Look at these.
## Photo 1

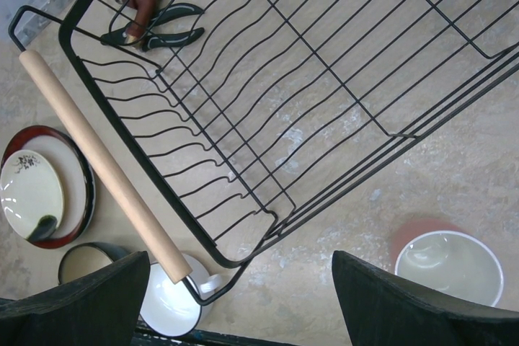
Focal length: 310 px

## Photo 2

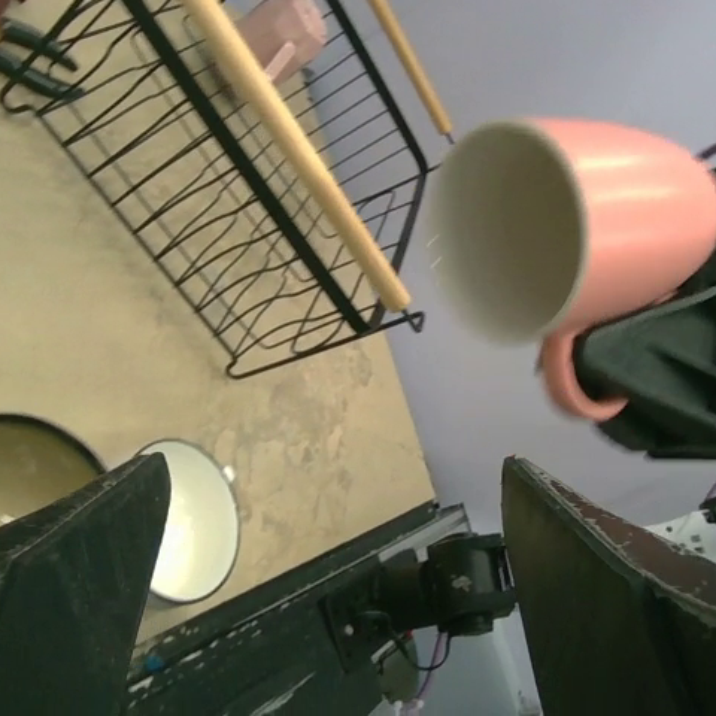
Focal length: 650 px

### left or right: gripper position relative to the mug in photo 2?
Left

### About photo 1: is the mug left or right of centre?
Left

